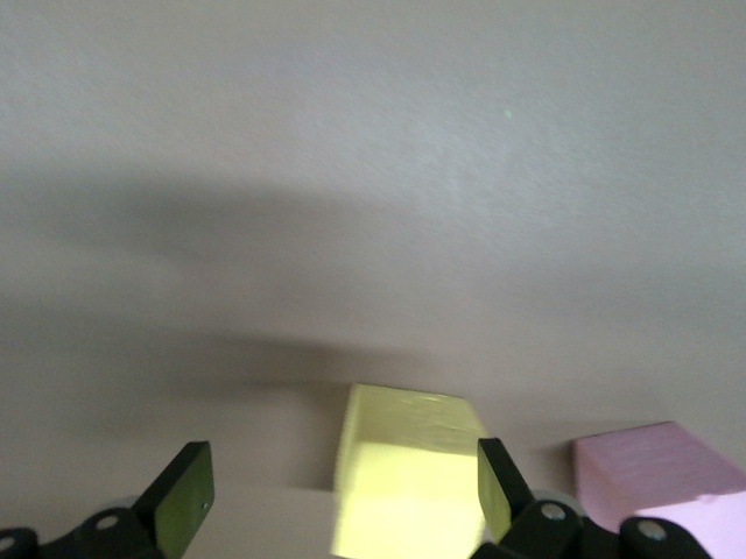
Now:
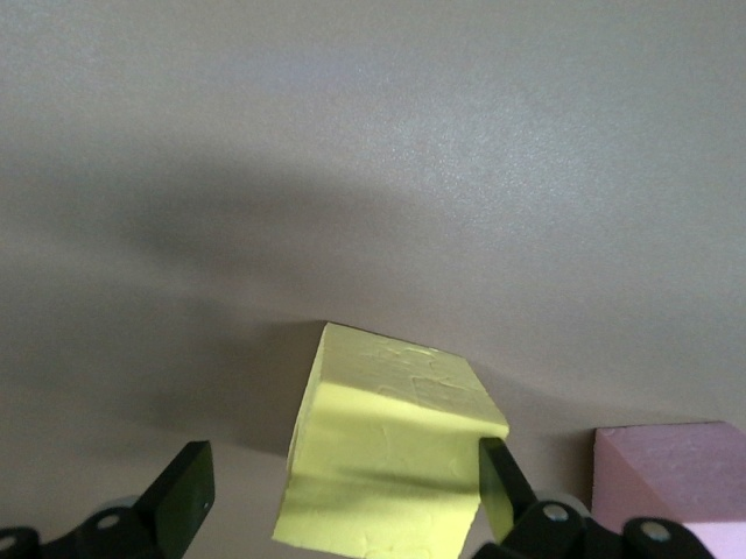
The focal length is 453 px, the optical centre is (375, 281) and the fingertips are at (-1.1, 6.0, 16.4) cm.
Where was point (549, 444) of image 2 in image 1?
[537, 457]
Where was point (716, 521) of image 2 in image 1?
[663, 505]
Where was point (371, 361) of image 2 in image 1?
[396, 416]
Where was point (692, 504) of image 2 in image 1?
[647, 495]
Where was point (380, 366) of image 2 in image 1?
[404, 419]
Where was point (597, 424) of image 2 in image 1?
[573, 436]
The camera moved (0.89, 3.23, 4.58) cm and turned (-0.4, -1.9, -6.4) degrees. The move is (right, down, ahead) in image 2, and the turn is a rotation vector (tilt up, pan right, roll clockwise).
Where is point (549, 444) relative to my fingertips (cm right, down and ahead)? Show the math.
Match in image 1: (537, 457)
Lens distortion: small
Without the rotation = (537, 457) rotated by (0.4, 1.9, 6.4) degrees = (533, 473)
Shift in y = 473 - 444 = 29 px
Pixels from centre = 473 - 281 = 192 px
Depth = (focal length · move down - pixels from centre · move ahead) / shift = (453 · 3.23 - 192 · 4.58) / 29 = (1463.19 - 879.36) / 29 = 583.83 / 29 = 20.1 cm
Right of the camera = (x - centre x) · depth / focal length = (549 - 375) · 20.1 / 453 = 7.7 cm
Down from the camera = (y - centre y) · depth / focal length = (444 - 281) · 20.1 / 453 = 7.2 cm
From the fingertips = (right, down, depth) - fingertips = (7.7, 7.2, 20.1) - (-1.1, 6.0, 16.4) = (8.8, 1.2, 3.7) cm
Between the fingers? no
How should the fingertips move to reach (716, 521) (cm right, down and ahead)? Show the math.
Match in image 1: (663, 505)
Lens distortion: small
Without the rotation = (663, 505) rotated by (0.4, 1.9, 6.4) degrees = (656, 538)
Shift in x = 656 - 716 = -60 px
Pixels from centre = 656 - 375 = 281 px
Depth = (focal length · move right - pixels from centre · move ahead) / shift = (453 · 0.89 - 281 · 4.58) / (-60) = (403.17 - 1286.98) / (-60) = -883.81 / (-60) = 14.7 cm
Right of the camera = (x - centre x) · depth / focal length = (716 - 375) · 14.7 / 453 = 11.1 cm
Down from the camera = (y - centre y) · depth / focal length = (521 - 281) · 14.7 / 453 = 7.8 cm
From the fingertips = (right, down, depth) - fingertips = (11.1, 7.8, 14.7) - (-1.1, 6.0, 16.4) = (12.2, 1.8, -1.7) cm
Between the fingers? no
